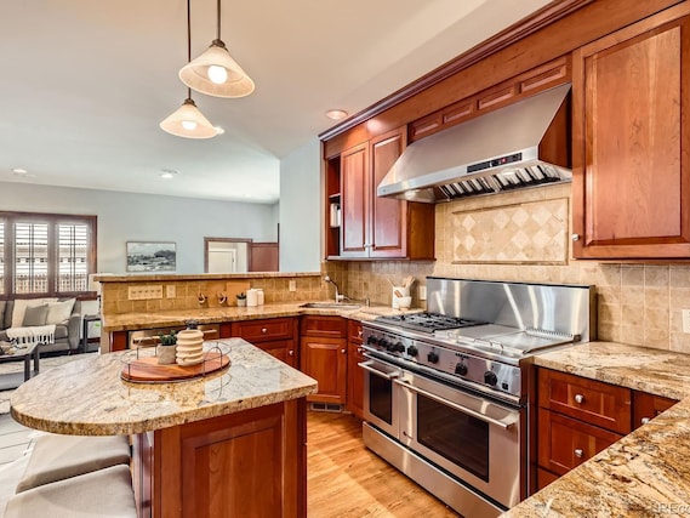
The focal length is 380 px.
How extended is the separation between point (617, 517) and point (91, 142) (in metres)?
4.91

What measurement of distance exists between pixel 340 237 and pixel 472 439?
225 centimetres

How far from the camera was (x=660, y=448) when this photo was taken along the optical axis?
84 centimetres

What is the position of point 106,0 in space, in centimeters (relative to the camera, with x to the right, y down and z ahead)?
(-115, -124, 185)

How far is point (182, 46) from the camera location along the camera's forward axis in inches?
88.8

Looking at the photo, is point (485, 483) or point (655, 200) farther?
point (485, 483)

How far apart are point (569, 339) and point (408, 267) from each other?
1.54 m

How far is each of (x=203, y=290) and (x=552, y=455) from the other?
280cm

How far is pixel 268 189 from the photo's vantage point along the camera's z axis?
667 cm

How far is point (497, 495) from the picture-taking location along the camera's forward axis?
5.83ft

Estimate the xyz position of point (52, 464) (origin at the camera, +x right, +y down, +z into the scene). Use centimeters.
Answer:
(-106, 74, 140)

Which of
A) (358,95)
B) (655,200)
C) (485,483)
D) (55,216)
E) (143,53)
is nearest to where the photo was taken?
(655,200)

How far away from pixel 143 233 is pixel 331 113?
5.18m

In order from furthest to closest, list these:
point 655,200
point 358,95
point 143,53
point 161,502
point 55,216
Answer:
point 55,216 → point 358,95 → point 143,53 → point 655,200 → point 161,502

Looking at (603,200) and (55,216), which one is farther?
(55,216)

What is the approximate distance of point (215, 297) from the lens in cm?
342

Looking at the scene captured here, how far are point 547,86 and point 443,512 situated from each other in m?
2.30

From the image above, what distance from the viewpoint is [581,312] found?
200 centimetres

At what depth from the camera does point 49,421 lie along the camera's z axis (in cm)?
106

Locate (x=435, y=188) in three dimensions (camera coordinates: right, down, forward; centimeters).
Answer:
(64, -49, 267)

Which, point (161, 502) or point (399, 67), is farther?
point (399, 67)

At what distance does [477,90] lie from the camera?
7.67 feet

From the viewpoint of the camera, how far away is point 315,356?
317 cm
